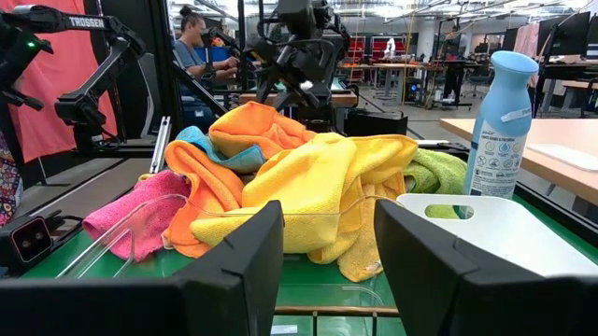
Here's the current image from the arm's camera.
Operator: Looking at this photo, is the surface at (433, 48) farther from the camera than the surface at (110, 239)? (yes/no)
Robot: yes
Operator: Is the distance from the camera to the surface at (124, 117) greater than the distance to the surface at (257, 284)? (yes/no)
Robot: yes
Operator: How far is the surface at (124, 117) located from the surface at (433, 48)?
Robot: Roughly 4758 mm in a straight line.
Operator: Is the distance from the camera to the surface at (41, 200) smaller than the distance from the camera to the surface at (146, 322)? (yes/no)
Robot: no
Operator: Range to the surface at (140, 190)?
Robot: About 434 mm from the camera.
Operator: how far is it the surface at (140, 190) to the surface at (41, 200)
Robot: 2873 mm or so.
